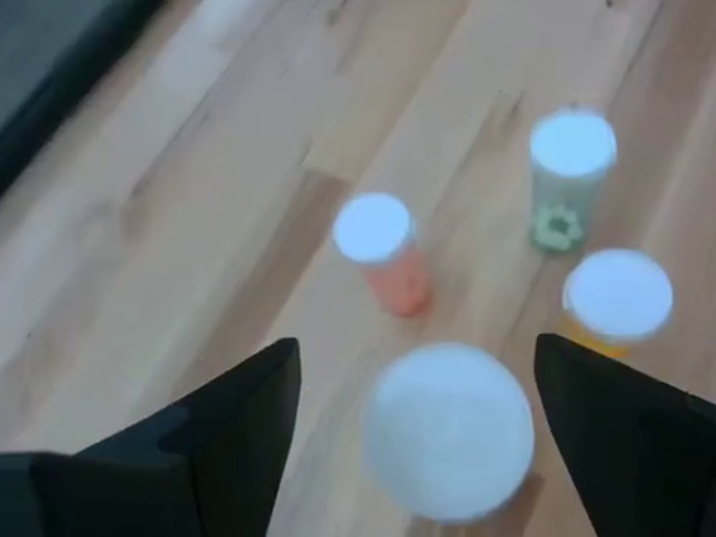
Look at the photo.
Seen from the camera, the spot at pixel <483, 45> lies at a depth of 26.5 cm.
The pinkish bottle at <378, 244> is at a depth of 16.0 cm.
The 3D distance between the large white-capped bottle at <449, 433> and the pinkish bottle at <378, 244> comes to 6.4 cm.
